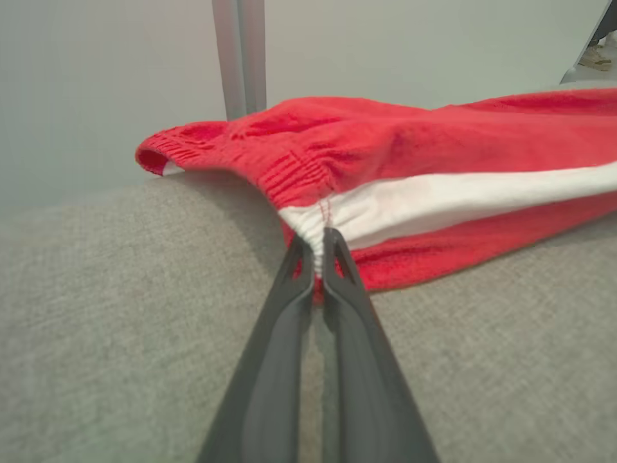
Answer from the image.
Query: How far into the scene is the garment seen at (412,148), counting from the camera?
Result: 0.109 meters
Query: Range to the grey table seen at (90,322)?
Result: 0.092 meters
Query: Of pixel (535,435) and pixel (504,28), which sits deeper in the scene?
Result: Pixel (504,28)
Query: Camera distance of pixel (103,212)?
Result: 0.129 meters
